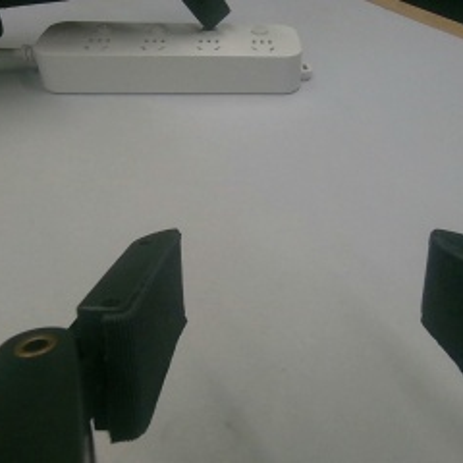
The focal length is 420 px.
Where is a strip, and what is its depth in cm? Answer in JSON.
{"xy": [168, 58], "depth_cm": 31.0}
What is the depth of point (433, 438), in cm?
15.3
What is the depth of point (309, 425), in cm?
15.4
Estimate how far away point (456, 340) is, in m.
0.092
